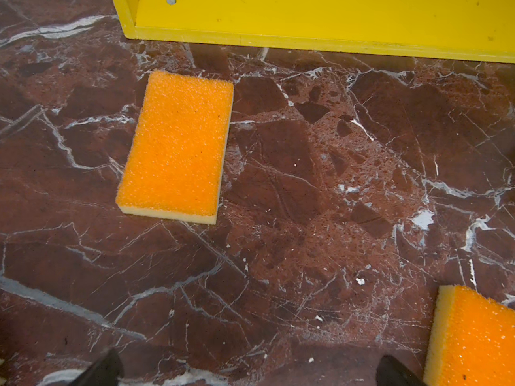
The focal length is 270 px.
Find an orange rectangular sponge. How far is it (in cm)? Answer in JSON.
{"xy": [169, 186], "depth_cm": 18.9}
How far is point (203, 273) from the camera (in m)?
0.191
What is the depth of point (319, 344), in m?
0.181
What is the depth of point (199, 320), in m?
0.180
